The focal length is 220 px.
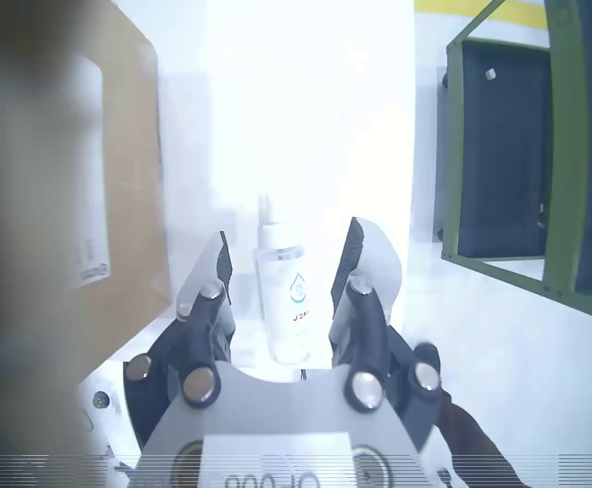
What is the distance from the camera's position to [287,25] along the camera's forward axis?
18.3 centimetres

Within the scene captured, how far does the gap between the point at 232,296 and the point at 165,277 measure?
0.064m

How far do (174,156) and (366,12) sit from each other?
0.698ft

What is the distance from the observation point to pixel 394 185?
0.196m

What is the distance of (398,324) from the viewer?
20.2 centimetres

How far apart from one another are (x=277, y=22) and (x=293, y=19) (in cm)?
1.5

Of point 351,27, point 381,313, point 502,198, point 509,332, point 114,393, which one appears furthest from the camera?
point 509,332

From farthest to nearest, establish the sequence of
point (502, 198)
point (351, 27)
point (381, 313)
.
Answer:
point (502, 198), point (351, 27), point (381, 313)

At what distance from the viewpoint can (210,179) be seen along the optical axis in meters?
0.198

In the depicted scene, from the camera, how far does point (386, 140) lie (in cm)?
19.2

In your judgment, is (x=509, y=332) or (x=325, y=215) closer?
(x=325, y=215)

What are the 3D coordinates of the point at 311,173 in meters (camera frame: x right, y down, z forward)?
(0.019, -0.054, 0.197)

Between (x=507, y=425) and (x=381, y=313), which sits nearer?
(x=381, y=313)

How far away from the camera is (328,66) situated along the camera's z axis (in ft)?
0.611

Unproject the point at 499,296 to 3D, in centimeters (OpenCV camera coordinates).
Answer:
(87.9, 26.3, 86.1)

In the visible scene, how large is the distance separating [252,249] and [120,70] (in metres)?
0.167

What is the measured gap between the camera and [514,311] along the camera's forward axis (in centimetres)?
86.2

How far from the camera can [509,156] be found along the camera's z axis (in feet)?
2.192

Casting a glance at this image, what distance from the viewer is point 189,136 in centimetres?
19.5

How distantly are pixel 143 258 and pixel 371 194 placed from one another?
201 millimetres

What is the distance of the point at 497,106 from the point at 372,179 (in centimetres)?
84.7

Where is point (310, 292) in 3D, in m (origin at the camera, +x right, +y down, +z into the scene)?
(0.019, 0.054, 0.205)
